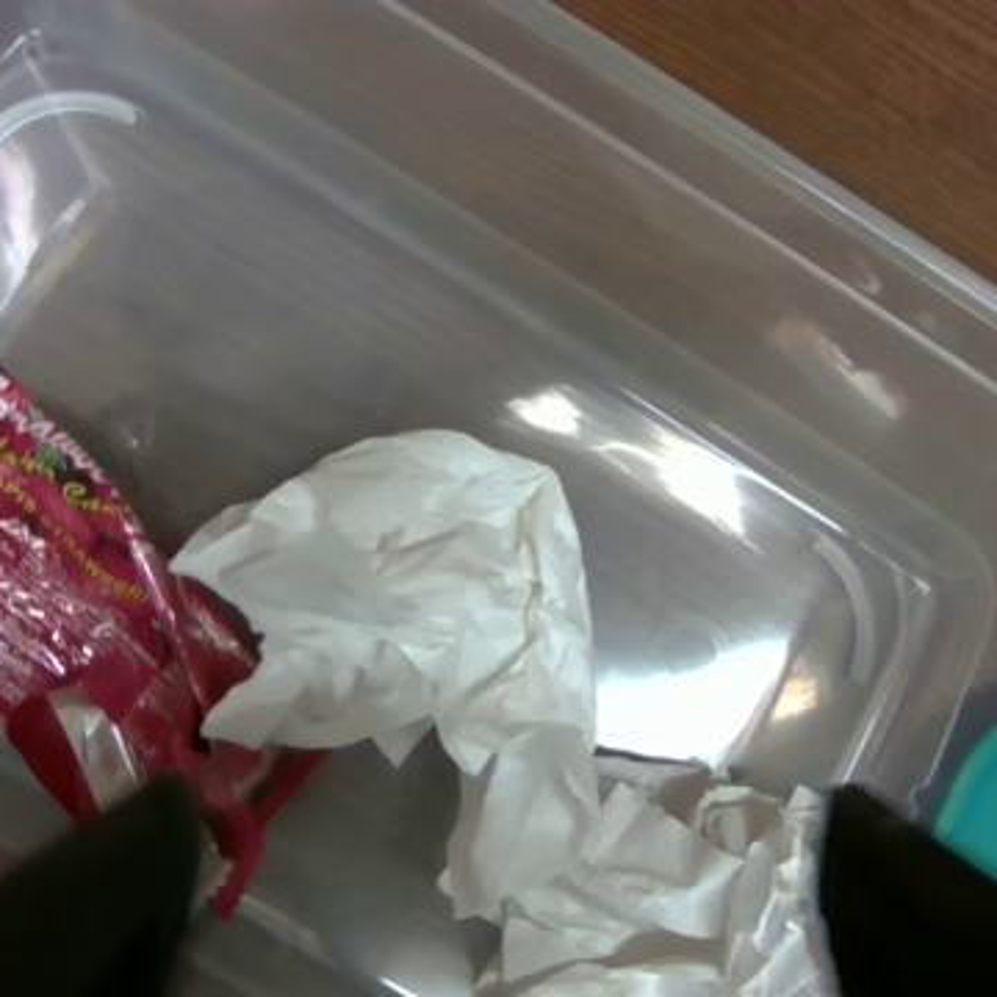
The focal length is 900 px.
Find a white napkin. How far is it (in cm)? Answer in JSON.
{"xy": [394, 566], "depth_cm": 19.7}
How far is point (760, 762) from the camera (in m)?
0.238
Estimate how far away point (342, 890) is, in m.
0.220
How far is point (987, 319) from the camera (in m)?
0.152
